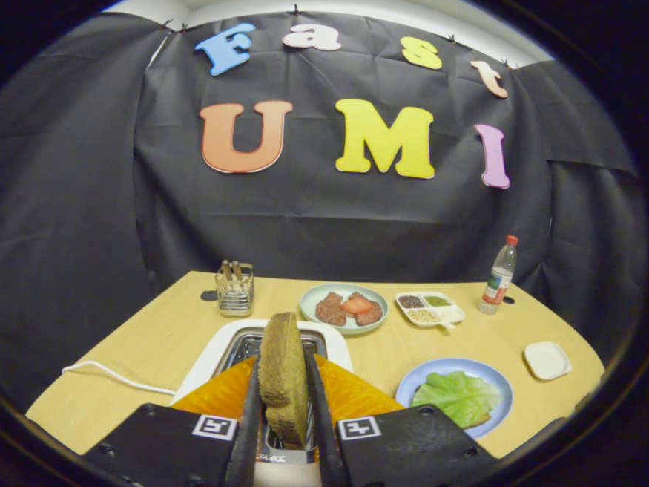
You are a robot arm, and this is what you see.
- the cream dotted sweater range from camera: Not visible.
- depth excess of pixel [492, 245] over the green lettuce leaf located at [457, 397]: 0.655m.
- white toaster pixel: [218, 348]
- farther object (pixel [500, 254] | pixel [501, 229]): Pixel [501, 229].
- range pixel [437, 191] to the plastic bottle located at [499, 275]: 0.449m.
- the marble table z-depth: Can't see any marble table.
